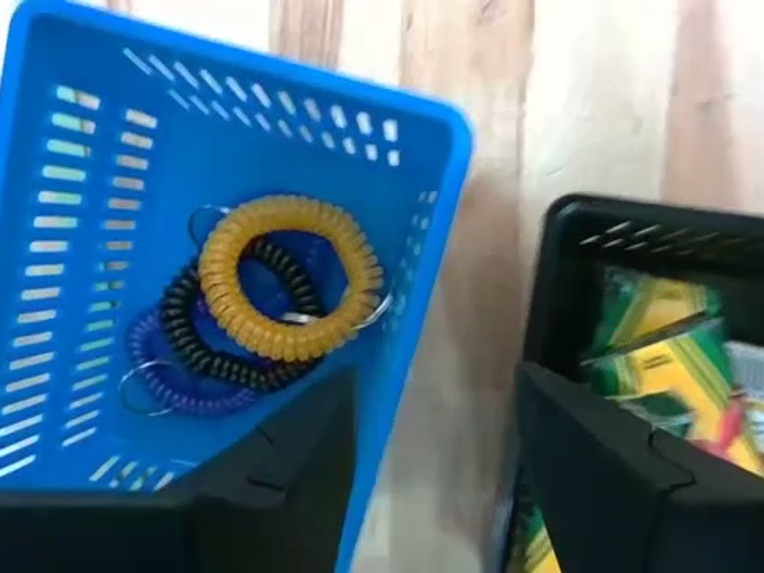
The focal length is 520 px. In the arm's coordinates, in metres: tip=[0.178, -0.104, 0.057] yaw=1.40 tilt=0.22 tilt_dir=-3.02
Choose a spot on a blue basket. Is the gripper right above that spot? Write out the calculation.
Blue basket: pixel (159, 121)
Going straight down, the gripper lands at: (435, 316)
Gap right in the image ≈ -0.090 m
Gap up in the image ≈ 0.066 m
Image right, in the arm's axes = (cos(yaw), sin(yaw)) = (cos(1.40), sin(1.40)) = (0.170, 0.985)
Image up, in the arm's axes = (-sin(yaw), cos(yaw)) = (-0.985, 0.170)
Move = gap right × image right + gap up × image up = -0.090 × (0.170, 0.985) + 0.066 × (-0.985, 0.170) = (-0.080, -0.077) m
Target = tip + move = (0.178, -0.104) + (-0.080, -0.077) = (0.098, -0.181) m
Length of the move = √((-0.080)² + (-0.077)²) = 0.111 m
Lined up (within 0.02 m)? 0.111 ≥ 0.02, so no
